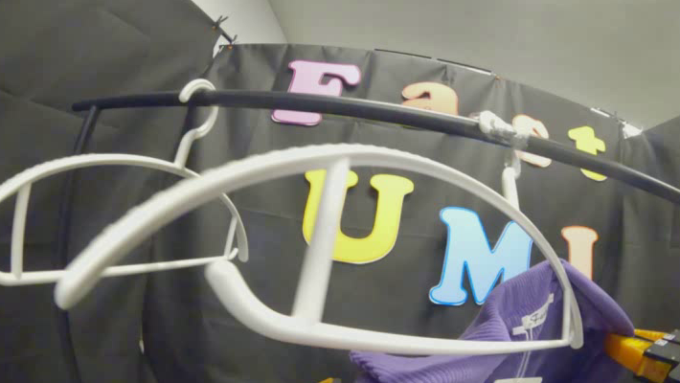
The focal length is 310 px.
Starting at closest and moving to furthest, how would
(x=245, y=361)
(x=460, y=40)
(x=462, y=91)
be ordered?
(x=245, y=361) → (x=462, y=91) → (x=460, y=40)

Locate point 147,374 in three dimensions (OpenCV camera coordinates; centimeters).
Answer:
(-65.7, 67.1, 68.9)

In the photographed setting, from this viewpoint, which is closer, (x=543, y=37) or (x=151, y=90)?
(x=151, y=90)

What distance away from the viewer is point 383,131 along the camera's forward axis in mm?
1022

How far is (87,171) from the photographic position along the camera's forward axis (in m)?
0.65

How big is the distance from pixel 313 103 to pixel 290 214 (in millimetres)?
681

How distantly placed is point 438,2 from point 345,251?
2398 mm

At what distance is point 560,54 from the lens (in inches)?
76.23

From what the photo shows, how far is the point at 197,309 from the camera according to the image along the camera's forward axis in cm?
74.5

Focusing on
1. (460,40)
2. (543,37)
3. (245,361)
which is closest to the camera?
(245,361)

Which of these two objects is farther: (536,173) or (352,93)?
(352,93)

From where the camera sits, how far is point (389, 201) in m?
0.89

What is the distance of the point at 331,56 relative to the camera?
3.767 ft

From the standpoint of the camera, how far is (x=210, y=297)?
2.481ft

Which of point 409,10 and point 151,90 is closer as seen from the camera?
point 151,90

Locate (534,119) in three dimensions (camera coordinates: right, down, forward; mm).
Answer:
(774, -353, 1017)

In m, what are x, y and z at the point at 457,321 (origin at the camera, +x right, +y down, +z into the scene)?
(0.312, 0.380, 0.693)

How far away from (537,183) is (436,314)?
1.985 feet

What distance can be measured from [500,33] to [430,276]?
8.278ft

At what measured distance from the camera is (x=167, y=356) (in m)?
0.70

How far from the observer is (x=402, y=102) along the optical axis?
3.498 feet

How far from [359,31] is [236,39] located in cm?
161.1

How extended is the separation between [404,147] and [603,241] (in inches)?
32.63
